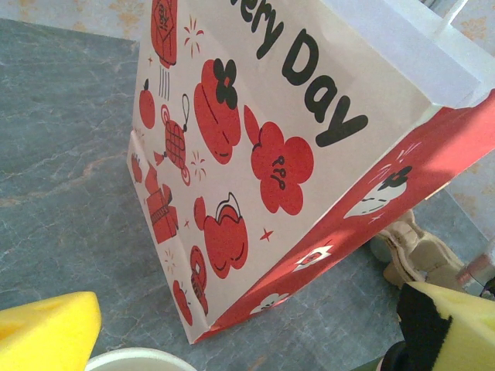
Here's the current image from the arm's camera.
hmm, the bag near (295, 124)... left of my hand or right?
right
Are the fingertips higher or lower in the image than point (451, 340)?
higher
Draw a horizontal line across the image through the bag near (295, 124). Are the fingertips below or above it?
below
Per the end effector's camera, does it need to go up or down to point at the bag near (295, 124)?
up
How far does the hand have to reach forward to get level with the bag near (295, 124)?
4.4 centimetres
